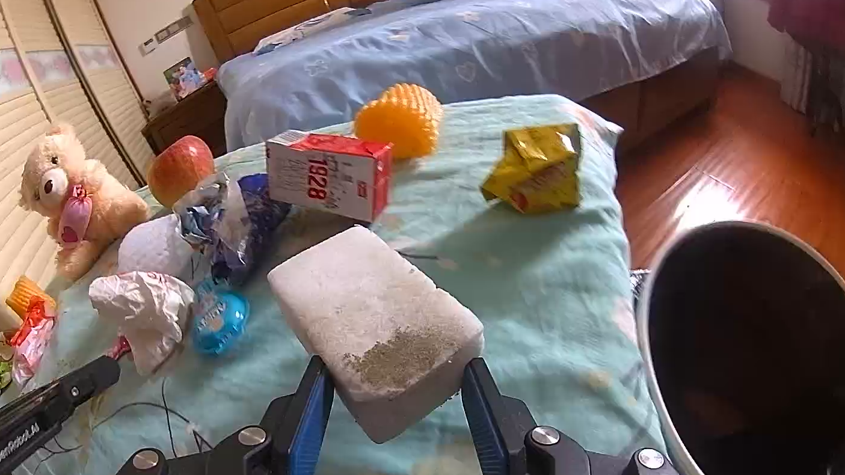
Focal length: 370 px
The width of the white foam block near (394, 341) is 44 millimetres.
